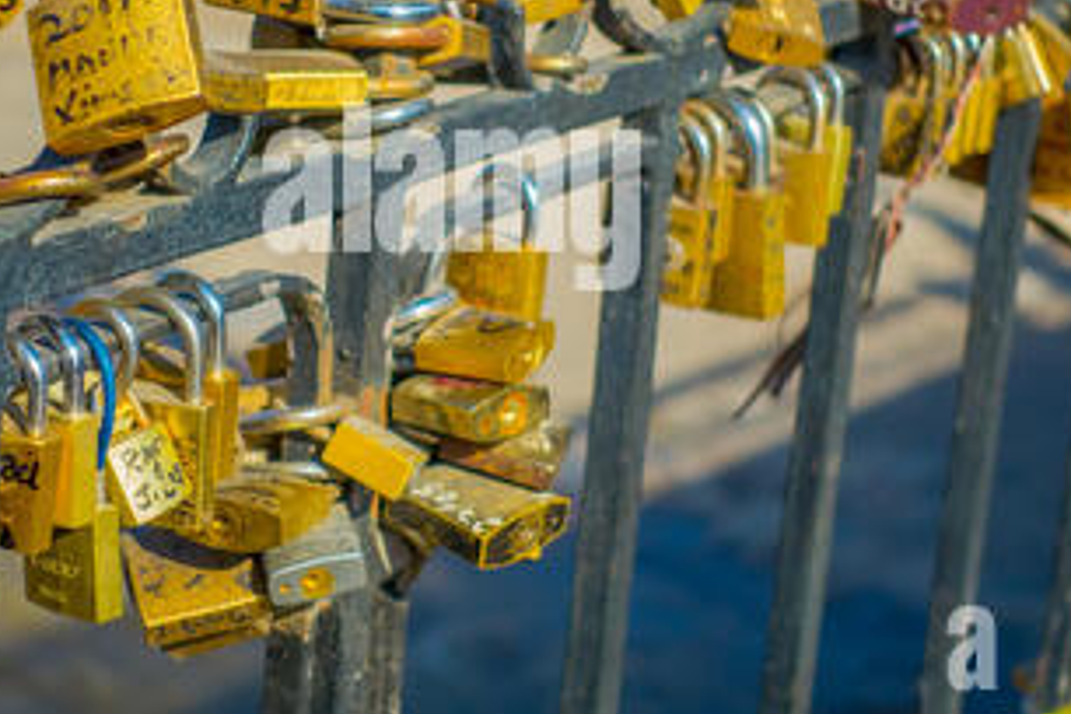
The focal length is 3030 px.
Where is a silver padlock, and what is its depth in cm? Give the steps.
Location: (316, 565)
Edge pixels: (267, 596), (358, 537)
Size in pixels = sqrt((358 - 267)**2 + (596 - 537)**2) = 108 px
True size ~ 3.1 cm
Distance = focal length * true size / size in pixels = 3030 * 3.1 / 108 = 87.0 cm
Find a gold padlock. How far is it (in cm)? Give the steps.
Location: (750, 218)
Edge pixels: (750, 99), (750, 316)
Size in pixels = 316 - 99 = 217 px
True size ~ 7.2 cm
Distance = focal length * true size / size in pixels = 3030 * 7.2 / 217 = 100.5 cm
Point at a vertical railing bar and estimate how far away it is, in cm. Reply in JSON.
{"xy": [365, 278], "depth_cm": 86.6}
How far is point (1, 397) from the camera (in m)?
0.754
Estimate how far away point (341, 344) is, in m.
0.878
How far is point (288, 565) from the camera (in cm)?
85.8
